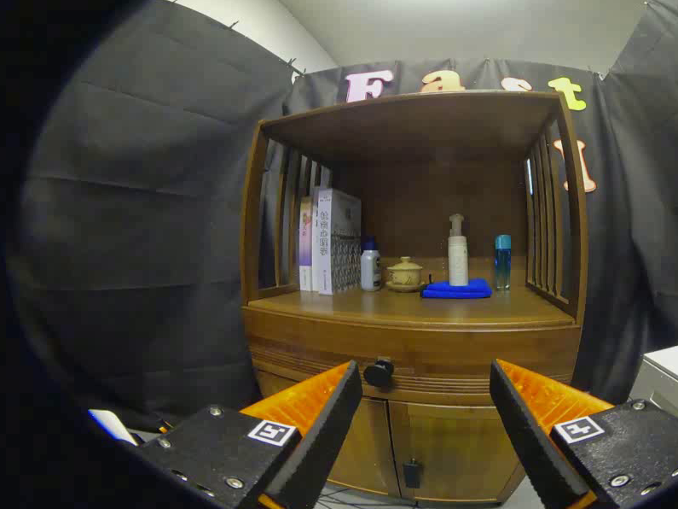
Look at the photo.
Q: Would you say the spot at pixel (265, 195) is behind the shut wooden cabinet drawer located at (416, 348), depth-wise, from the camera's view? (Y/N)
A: Y.
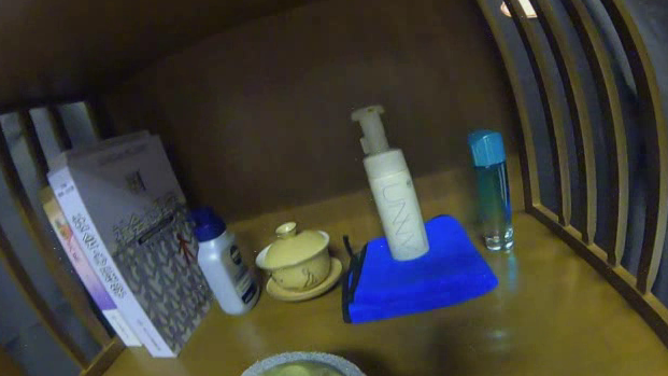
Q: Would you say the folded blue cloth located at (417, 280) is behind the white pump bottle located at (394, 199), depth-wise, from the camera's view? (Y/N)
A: N.
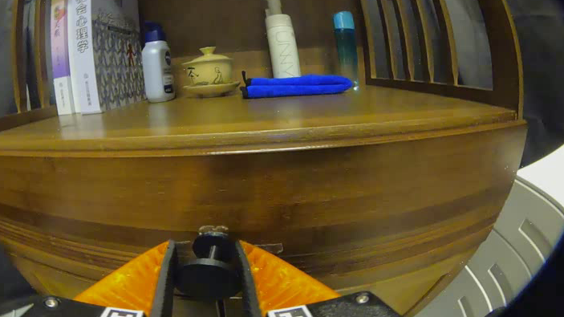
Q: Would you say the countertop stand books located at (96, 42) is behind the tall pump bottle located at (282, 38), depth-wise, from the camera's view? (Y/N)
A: N.
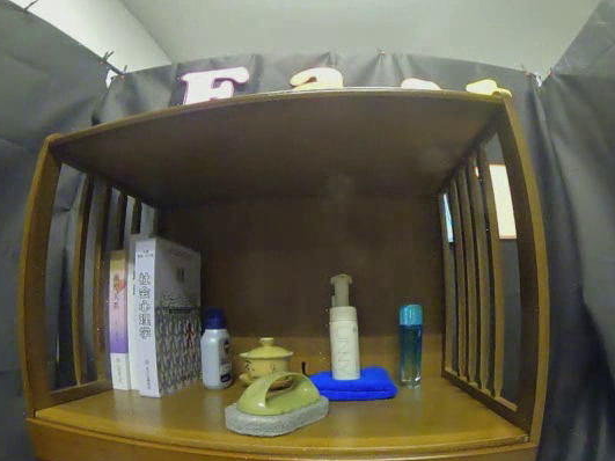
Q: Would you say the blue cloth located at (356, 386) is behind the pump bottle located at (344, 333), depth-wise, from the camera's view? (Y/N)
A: N.
